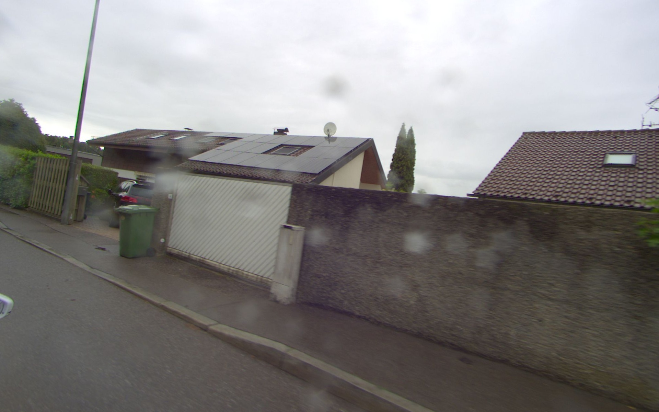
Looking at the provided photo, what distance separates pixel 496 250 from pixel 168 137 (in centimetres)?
2476

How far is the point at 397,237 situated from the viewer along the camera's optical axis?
453 centimetres

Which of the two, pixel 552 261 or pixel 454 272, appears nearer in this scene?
pixel 552 261

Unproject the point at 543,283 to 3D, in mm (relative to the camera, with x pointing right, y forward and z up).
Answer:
(2242, 3574, -692)

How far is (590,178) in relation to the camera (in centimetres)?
1099

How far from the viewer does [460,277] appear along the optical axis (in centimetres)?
402

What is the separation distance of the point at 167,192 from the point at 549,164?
42.3ft

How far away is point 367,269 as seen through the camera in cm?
468

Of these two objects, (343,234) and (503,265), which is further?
(343,234)

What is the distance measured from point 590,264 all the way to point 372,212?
249cm

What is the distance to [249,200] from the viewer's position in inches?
257

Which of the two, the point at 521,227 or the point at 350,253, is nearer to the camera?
the point at 521,227

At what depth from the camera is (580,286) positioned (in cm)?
343

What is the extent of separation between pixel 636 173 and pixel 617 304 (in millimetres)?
10204

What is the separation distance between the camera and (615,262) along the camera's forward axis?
3.29m

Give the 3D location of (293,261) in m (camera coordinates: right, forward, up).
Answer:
(-0.56, 5.06, -0.66)

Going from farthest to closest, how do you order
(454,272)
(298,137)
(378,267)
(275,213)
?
(298,137) > (275,213) > (378,267) > (454,272)

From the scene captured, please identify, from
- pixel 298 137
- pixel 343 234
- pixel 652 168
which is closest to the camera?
pixel 343 234

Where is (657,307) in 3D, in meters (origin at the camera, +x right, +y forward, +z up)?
(2.98, 3.09, -0.81)

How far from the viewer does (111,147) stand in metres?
23.6

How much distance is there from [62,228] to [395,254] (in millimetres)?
9898

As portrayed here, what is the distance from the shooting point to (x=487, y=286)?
152 inches

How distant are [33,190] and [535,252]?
15188 mm
